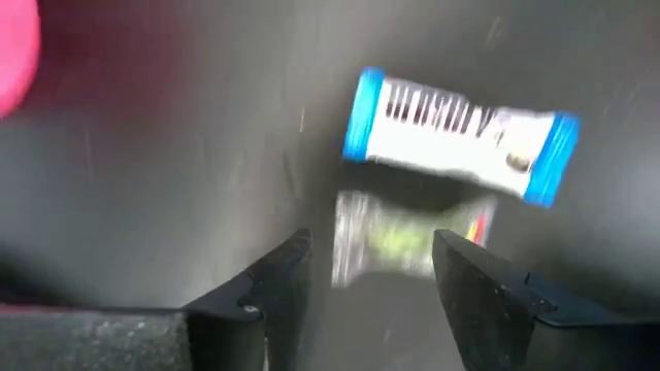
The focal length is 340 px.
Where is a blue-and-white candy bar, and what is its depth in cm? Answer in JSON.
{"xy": [458, 134], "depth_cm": 14.1}
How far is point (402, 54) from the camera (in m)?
0.145
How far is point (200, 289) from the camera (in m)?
0.177
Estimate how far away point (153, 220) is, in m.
0.170
